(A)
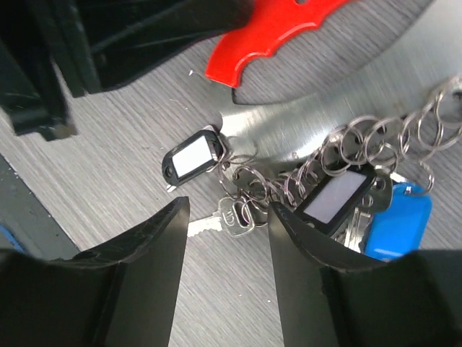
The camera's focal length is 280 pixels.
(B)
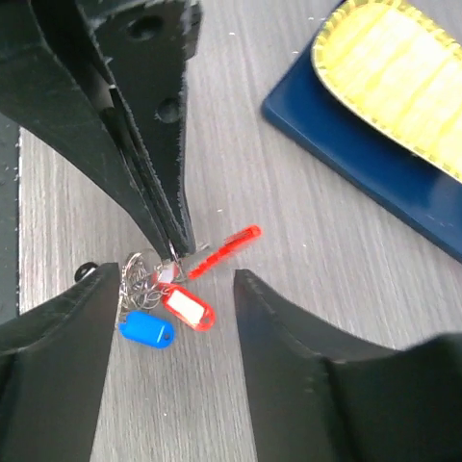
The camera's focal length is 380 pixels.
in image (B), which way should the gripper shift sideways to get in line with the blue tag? Left.
